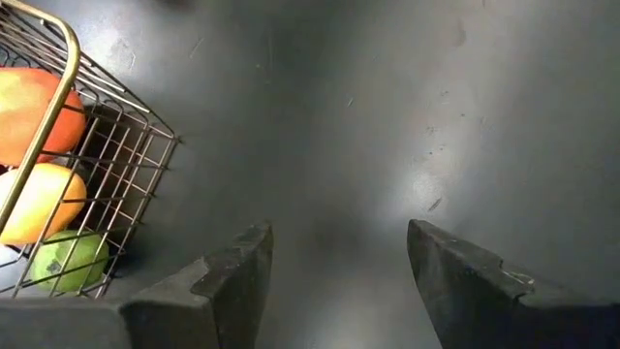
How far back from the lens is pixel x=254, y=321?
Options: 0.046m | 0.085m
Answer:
0.085m
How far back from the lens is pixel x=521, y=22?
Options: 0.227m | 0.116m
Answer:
0.227m
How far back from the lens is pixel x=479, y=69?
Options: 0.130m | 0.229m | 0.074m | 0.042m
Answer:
0.229m
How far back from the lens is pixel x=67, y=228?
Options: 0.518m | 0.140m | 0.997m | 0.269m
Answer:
0.269m
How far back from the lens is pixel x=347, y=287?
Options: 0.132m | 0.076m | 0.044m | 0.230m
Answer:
0.230m
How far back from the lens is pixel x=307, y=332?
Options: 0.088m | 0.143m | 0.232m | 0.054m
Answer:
0.232m
